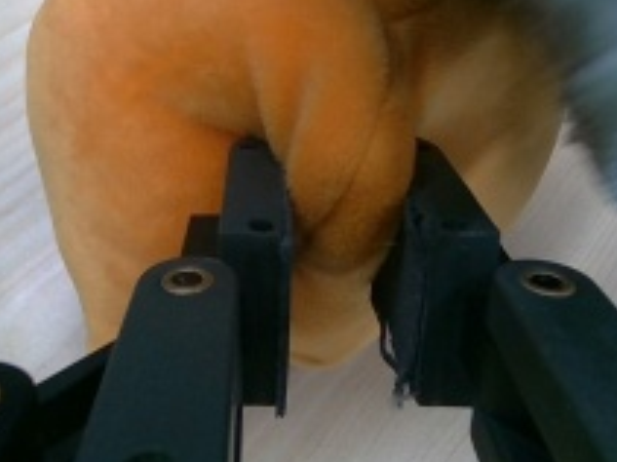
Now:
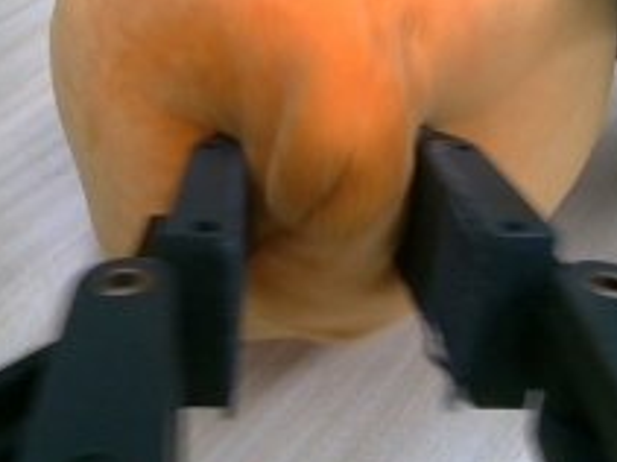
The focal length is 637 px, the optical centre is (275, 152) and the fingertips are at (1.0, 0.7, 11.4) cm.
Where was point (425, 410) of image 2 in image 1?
[348, 435]
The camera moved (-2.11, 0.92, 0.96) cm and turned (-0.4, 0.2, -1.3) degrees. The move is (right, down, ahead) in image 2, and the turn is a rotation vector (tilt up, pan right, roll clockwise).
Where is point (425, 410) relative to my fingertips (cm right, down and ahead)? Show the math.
In image 1: (348, 435)
Lens distortion: small
With the camera's turn undone = (348, 435) rotated by (0.4, -0.2, 1.3) degrees = (339, 431)
Shift in x = 339 − 425 = -86 px
Pixels from centre = 339 − 275 = 64 px
Depth = (focal length × move right − pixels from centre × move ahead) ÷ shift = (637 × (-2.11) − 64 × 0.96) ÷ (-86) = (-1344.07 − 61.44) ÷ (-86) = -1405.51 ÷ (-86) = 16.3 cm
Right of the camera = (x − centre x) × depth ÷ focal length = (425 − 275) × 16.3 ÷ 637 = 3.8 cm
Down from the camera = (y − centre y) × depth ÷ focal length = (410 − 152) × 16.3 ÷ 637 = 6.6 cm
Offset = (right, down, depth) − fingertips = (3.8, 6.6, 16.3) − (1.0, 0.7, 11.4) = (2.8, 5.9, 4.9) cm
Would closing now pinch that exact spot? no
